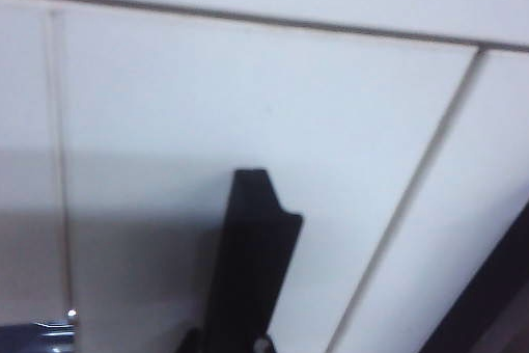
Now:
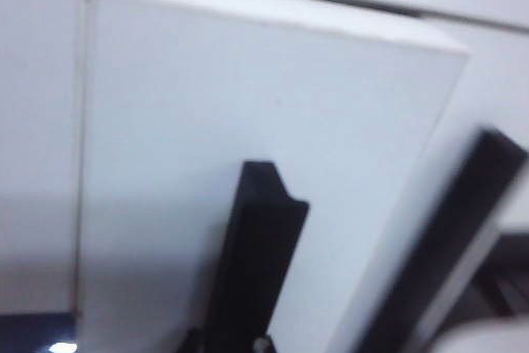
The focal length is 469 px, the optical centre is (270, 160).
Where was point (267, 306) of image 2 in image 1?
on the gripper
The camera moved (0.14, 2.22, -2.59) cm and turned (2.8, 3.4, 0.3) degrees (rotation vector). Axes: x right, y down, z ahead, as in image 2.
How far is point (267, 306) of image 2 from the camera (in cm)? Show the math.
Match in image 1: it moves with the camera, so can't triangulate
Estimated depth ≈ 9.4 cm
